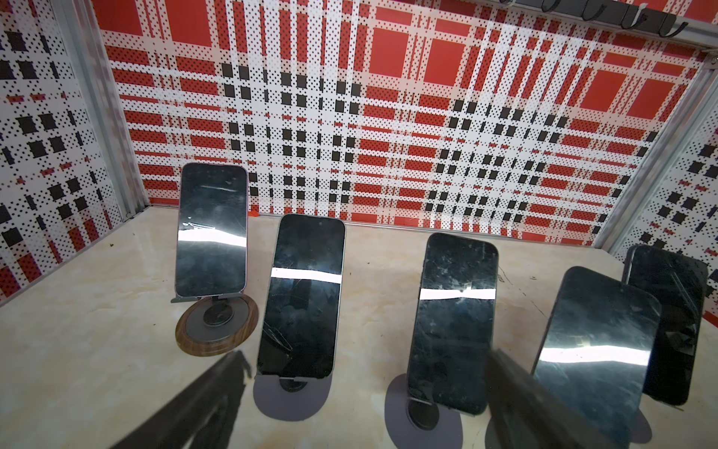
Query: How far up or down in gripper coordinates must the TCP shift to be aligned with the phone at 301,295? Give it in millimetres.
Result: 83 millimetres down
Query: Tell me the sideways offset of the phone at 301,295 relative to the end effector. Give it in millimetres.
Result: 58 millimetres left
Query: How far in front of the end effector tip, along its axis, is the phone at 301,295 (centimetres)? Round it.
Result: 13 centimetres
